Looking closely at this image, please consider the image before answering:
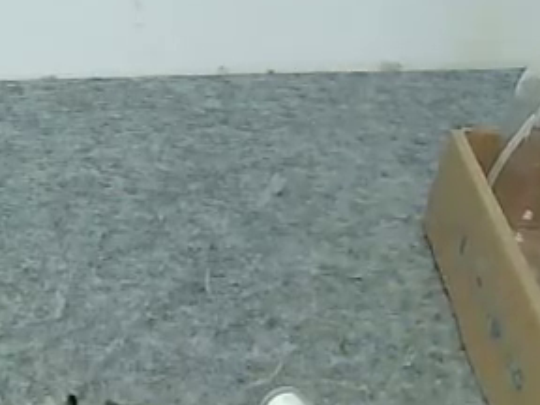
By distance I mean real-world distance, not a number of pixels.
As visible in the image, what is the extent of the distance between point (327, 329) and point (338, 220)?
0.275 feet

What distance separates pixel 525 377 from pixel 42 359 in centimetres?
19.9

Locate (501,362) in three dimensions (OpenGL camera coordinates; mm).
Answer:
(93, -65, -353)

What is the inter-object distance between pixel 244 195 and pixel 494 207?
14.0 centimetres

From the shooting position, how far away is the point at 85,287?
0.402m

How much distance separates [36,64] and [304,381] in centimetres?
33.5

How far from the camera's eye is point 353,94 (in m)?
0.572

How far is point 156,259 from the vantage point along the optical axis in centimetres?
42.3

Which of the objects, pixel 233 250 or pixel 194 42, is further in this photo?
pixel 194 42

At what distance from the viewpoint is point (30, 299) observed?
0.390 m

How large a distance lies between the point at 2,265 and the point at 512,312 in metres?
0.236

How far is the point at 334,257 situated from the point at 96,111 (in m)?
0.187

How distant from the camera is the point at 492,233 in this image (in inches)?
14.83

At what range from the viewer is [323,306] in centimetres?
40.7

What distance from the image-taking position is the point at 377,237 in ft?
1.484

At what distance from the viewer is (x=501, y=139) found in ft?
1.391

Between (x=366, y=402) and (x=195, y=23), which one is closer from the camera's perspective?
(x=366, y=402)

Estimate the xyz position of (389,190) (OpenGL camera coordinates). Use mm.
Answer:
(66, 6, -489)

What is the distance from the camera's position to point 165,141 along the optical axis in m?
0.506

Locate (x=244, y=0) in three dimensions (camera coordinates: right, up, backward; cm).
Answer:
(-1.8, 13.7, -59.8)

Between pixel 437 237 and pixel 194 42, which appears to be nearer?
pixel 437 237
